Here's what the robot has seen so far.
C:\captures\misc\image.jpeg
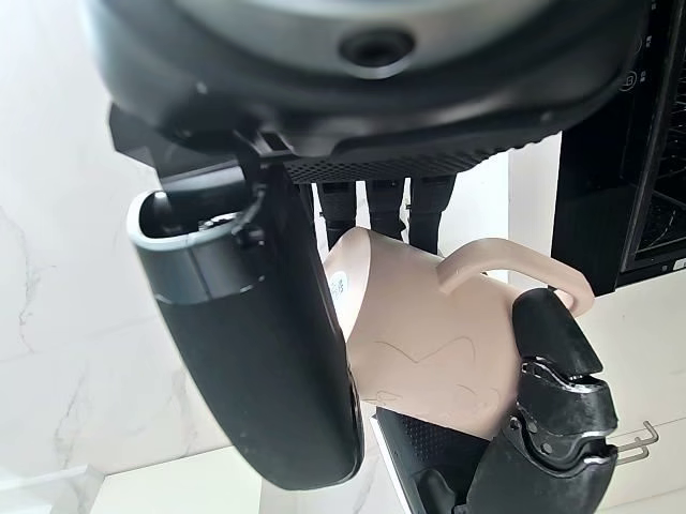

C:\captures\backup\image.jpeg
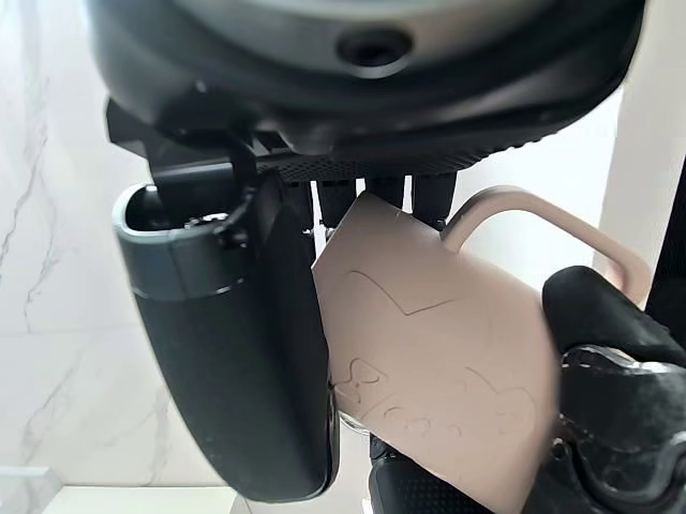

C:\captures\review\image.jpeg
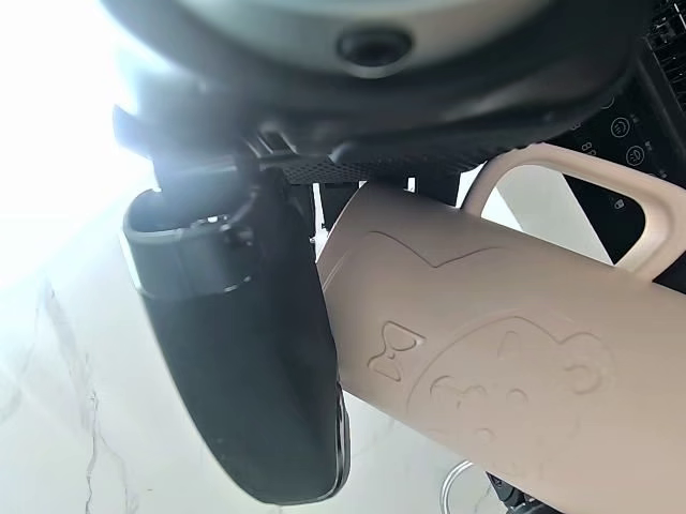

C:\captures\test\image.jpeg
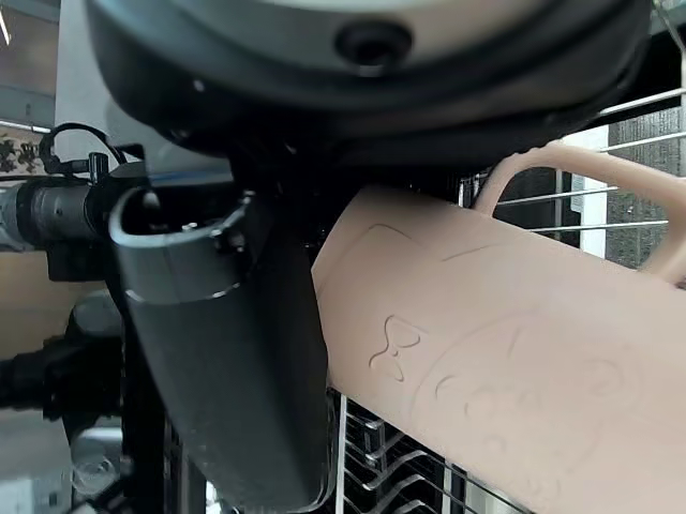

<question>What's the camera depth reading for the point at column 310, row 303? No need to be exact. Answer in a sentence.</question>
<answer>From where the picture was taken, the point at column 310, row 303 is about 0.08 meters away.</answer>
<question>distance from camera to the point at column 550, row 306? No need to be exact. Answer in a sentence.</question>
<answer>The point at column 550, row 306 has a depth from the camera of 0.08 meters.</answer>
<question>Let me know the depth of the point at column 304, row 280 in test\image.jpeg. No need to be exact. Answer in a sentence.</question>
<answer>The z-distance from the camera to the point at column 304, row 280 in test\image.jpeg is 0.08 meters.</answer>
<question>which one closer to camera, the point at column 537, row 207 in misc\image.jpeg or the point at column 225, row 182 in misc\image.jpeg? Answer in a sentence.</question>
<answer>Checking the point at column 537, row 207 in misc\image.jpeg against the point at column 225, row 182 in misc\image.jpeg, the one with less depth is the point at column 225, row 182 in misc\image.jpeg.</answer>
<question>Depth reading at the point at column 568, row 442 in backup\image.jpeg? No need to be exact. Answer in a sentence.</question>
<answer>From where the picture was taken, the point at column 568, row 442 in backup\image.jpeg is about 0.09 meters away.</answer>
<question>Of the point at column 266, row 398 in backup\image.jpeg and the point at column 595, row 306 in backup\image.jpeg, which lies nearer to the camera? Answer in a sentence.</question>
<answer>Comparing the point at column 266, row 398 in backup\image.jpeg and the point at column 595, row 306 in backup\image.jpeg, the smaller distance from the camera belongs to the point at column 266, row 398 in backup\image.jpeg.</answer>
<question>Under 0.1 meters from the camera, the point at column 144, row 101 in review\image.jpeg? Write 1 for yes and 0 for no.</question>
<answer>1</answer>
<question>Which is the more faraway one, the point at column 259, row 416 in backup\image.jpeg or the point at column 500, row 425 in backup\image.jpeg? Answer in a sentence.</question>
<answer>Out of the point at column 259, row 416 in backup\image.jpeg and the point at column 500, row 425 in backup\image.jpeg, the one further from the camera is the point at column 500, row 425 in backup\image.jpeg.</answer>
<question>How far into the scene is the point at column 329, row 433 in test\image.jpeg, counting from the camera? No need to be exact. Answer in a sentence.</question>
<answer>The estimated depth of the point at column 329, row 433 in test\image.jpeg from the camera is 0.09 meters.</answer>
